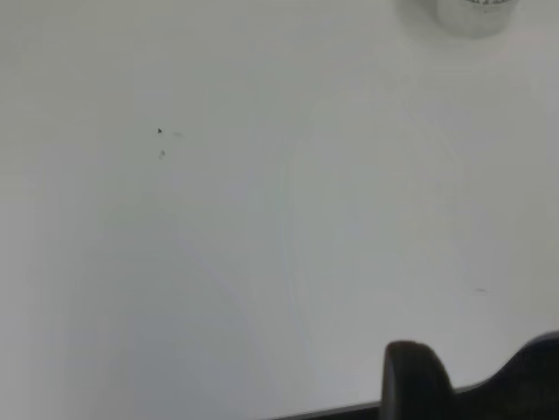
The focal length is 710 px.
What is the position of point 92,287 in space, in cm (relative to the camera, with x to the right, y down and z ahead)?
(-13.4, 5.5, 50.8)

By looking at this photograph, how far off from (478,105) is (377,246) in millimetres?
146

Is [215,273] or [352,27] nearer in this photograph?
[215,273]

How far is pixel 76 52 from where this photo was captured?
607 mm

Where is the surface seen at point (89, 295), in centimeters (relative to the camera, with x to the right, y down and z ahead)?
(-13.5, 6.1, 50.5)

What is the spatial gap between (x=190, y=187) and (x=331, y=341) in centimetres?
15.9

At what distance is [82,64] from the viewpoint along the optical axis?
1.968 feet

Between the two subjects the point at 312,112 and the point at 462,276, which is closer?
the point at 462,276

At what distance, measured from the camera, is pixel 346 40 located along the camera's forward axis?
1.980 feet

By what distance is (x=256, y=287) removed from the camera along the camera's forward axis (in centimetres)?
50.5

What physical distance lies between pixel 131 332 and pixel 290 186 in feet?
0.523

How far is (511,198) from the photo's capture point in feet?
1.742

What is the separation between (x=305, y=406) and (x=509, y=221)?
198 millimetres

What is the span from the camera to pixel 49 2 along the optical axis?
24.90 inches

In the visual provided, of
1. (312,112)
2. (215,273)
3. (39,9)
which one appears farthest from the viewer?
(39,9)

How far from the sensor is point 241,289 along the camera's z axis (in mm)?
504

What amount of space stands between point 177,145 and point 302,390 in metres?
0.215

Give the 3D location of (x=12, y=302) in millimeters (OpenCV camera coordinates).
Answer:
(-190, 66, 505)

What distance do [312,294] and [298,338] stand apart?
3.4 cm

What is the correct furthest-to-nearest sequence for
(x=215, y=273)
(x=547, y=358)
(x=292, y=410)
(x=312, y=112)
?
(x=547, y=358)
(x=312, y=112)
(x=215, y=273)
(x=292, y=410)

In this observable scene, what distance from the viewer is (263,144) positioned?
0.559 m

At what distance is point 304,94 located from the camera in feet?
1.902

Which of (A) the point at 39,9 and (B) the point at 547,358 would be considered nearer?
(A) the point at 39,9
